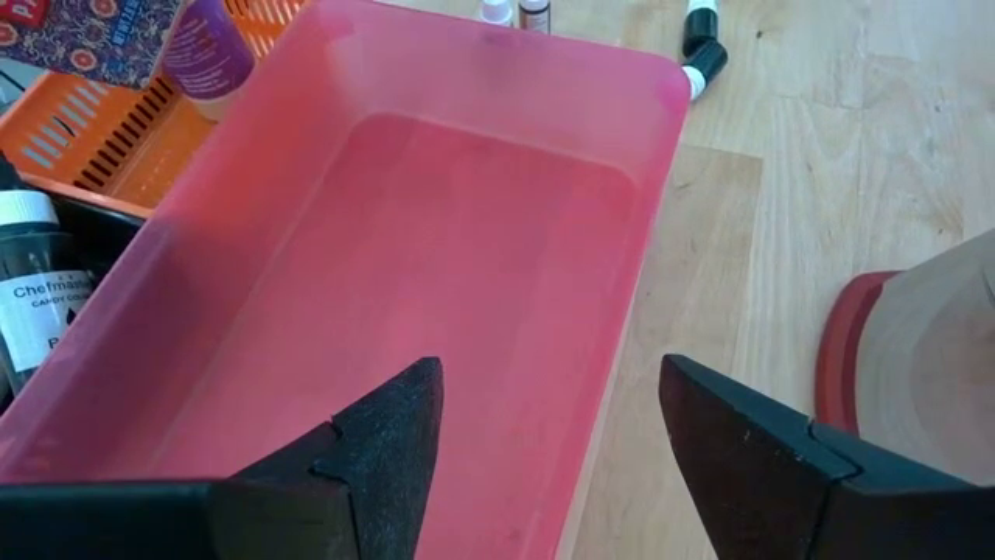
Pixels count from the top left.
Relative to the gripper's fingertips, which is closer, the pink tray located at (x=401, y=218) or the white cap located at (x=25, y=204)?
The pink tray.

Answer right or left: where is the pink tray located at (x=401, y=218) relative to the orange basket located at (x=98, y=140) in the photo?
Right.

